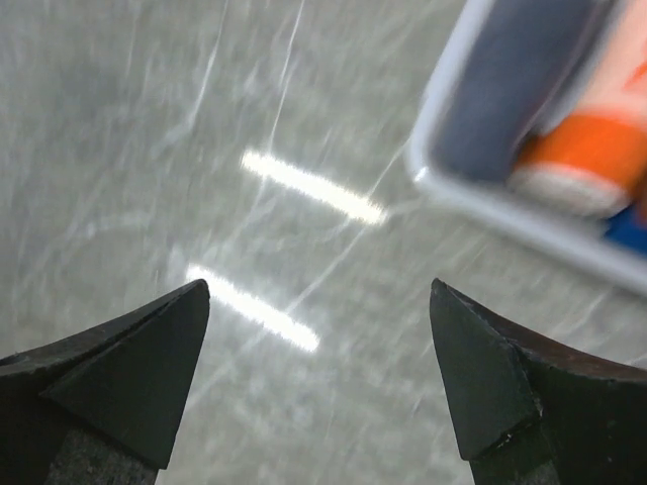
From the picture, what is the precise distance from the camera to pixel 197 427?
17.71 inches

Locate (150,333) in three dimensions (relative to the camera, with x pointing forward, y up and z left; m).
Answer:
(0.102, -0.024, 0.047)

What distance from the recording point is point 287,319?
1.397 feet

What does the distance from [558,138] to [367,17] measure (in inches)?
9.68

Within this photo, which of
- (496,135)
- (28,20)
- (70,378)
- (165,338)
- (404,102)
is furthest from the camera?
(28,20)

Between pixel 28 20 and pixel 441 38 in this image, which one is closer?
pixel 441 38

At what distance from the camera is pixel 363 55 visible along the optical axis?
0.419 m

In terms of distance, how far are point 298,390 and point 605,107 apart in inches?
14.40

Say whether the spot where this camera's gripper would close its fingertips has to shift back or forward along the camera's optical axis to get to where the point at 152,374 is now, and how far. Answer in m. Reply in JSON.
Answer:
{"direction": "back", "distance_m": 0.046}

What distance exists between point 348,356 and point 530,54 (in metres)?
0.307

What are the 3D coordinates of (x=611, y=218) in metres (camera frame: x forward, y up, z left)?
(0.303, 0.017, -0.215)

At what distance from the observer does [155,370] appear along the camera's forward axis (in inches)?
4.14

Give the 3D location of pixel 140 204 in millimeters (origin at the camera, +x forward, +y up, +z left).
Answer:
(492, 45, 239)

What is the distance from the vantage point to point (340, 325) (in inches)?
16.08

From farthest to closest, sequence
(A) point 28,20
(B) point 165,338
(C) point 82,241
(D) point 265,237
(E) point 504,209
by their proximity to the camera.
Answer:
1. (A) point 28,20
2. (C) point 82,241
3. (D) point 265,237
4. (E) point 504,209
5. (B) point 165,338

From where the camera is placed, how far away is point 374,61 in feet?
1.362

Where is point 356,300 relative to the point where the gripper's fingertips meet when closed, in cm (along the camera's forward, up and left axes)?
(25.6, -4.3, -3.0)

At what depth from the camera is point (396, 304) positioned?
393 millimetres

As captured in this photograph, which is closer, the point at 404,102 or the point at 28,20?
the point at 404,102

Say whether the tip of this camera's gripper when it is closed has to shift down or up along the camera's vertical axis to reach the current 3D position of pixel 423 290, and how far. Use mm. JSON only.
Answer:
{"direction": "down", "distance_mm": 30}

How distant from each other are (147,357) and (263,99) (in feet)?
1.311

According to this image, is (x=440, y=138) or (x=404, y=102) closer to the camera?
(x=440, y=138)

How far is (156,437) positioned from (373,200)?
0.327 m

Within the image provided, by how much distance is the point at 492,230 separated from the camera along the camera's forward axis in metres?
0.372

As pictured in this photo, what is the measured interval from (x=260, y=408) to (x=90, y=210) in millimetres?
337

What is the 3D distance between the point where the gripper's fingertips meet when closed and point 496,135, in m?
0.217

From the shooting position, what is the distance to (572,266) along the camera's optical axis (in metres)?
0.350
